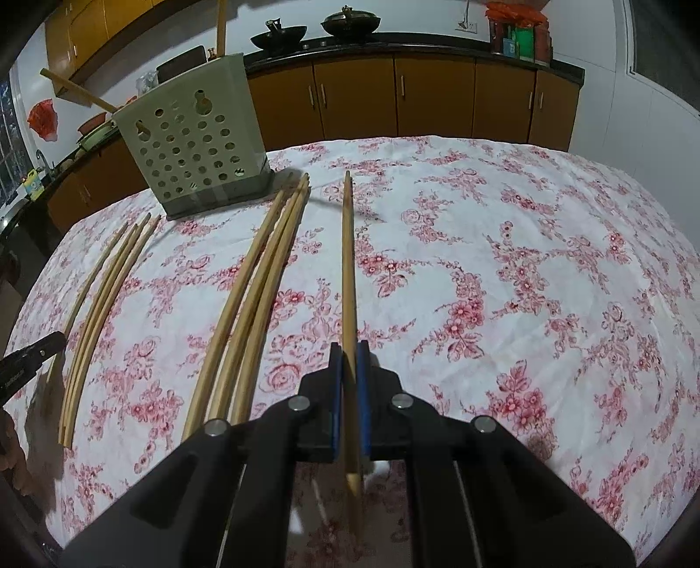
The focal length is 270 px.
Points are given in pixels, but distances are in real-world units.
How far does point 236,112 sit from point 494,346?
0.805ft

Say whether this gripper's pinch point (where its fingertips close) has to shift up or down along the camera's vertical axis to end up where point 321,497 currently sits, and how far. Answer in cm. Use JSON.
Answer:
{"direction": "down", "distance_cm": 5.4}

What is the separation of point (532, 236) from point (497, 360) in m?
0.118

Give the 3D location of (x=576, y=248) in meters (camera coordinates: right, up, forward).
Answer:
(0.187, 0.030, 0.159)

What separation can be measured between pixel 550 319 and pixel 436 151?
9.21 inches

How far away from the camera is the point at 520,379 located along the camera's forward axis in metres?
0.108

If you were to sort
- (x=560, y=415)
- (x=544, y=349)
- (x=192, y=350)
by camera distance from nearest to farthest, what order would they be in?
1. (x=560, y=415)
2. (x=544, y=349)
3. (x=192, y=350)

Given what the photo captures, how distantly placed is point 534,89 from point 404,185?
1495mm

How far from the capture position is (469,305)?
14.0 cm

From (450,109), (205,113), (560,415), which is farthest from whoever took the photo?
(450,109)

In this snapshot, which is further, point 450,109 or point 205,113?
point 450,109

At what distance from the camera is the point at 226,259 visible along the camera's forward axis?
0.616 ft

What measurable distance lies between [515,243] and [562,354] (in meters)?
0.091

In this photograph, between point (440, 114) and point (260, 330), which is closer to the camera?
point (260, 330)

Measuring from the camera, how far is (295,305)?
154 millimetres

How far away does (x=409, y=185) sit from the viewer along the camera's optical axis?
0.751ft

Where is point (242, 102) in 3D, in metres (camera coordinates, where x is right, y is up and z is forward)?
(-0.088, 0.153, 0.175)

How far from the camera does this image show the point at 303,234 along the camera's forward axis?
0.644 ft

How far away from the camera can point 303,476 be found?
0.094m

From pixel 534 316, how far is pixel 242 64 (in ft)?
0.971

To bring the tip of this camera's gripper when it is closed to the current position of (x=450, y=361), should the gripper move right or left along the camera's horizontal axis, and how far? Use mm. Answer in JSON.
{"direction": "right", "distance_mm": 49}

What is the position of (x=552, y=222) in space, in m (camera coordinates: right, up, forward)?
(0.181, 0.056, 0.182)

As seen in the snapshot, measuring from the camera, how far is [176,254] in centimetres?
20.2

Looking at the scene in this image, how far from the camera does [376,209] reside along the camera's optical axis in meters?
0.207

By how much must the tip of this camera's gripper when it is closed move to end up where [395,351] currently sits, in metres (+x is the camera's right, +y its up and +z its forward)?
(0.023, 0.004, 0.000)

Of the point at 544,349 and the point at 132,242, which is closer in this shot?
the point at 544,349

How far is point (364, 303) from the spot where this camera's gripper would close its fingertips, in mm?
35
